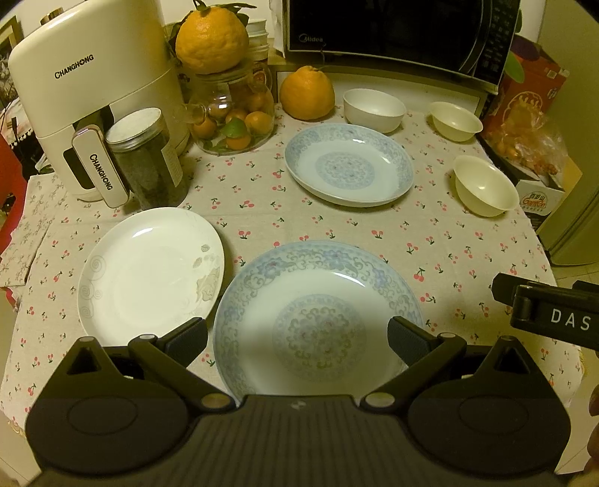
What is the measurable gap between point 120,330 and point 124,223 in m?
0.124

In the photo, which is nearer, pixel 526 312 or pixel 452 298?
pixel 526 312

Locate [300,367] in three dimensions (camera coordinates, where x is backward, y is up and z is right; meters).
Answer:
(-0.216, -0.092, 0.002)

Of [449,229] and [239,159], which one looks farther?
[239,159]

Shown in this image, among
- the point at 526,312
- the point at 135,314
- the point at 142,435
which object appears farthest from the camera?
the point at 135,314

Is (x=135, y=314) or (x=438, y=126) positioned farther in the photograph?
(x=438, y=126)

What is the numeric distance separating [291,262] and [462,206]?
0.859 feet

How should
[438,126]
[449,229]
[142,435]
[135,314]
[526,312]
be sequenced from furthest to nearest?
[438,126], [449,229], [135,314], [526,312], [142,435]

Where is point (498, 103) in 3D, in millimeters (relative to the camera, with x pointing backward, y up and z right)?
(-523, 410, 547)

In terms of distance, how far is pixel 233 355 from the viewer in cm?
21.1

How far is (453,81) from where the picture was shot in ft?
1.448

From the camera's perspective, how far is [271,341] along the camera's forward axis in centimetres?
22.9

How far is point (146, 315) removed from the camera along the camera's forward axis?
24.2cm

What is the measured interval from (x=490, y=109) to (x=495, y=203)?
47.5 cm

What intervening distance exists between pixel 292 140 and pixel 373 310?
25.2 cm

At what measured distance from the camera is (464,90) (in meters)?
0.449

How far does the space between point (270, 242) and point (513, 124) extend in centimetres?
74.9

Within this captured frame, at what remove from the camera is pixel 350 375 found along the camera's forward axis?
21.2 centimetres

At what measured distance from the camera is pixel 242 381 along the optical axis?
0.656ft

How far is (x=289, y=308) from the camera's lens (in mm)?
247

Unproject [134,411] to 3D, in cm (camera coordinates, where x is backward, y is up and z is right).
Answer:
(-4.9, -3.6, -3.7)

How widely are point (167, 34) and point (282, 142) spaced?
0.801 feet

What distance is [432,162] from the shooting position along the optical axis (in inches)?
15.38
